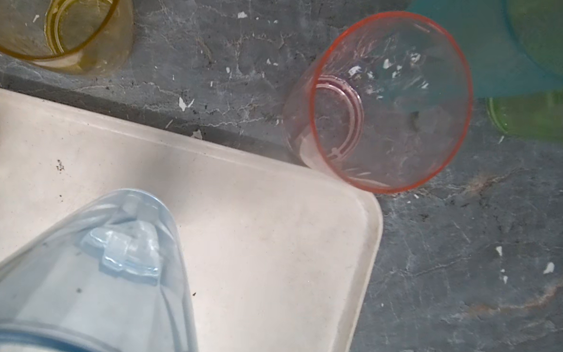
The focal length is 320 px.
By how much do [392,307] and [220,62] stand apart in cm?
23.6

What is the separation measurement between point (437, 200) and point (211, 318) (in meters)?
0.206

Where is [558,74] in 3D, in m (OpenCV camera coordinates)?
(0.113, -0.040, 0.175)

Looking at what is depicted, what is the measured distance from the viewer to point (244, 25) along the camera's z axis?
0.247 metres

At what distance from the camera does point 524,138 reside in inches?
12.52

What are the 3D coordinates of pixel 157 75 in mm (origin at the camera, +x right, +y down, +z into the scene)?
(-94, -72, 230)

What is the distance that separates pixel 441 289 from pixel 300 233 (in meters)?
0.132

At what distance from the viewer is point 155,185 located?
23.1cm

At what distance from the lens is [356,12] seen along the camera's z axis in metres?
0.271

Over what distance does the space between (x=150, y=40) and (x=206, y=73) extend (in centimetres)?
4.8

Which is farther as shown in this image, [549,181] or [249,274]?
[549,181]

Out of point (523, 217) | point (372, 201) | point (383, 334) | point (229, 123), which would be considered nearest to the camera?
point (229, 123)

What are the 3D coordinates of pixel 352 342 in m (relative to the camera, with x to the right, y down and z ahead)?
(0.056, 0.133, 0.290)

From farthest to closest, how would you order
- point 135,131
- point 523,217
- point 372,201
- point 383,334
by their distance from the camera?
point 523,217, point 383,334, point 372,201, point 135,131

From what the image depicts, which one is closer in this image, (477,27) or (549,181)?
(477,27)

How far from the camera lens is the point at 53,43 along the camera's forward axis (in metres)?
0.204

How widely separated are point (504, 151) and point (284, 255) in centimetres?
19.5

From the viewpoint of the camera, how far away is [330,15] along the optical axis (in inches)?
10.44

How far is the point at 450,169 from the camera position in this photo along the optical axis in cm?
30.2

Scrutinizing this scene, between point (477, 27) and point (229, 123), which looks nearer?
point (477, 27)

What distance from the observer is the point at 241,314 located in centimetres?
25.7

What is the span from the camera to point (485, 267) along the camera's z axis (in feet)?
1.042

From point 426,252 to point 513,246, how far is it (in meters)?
0.074
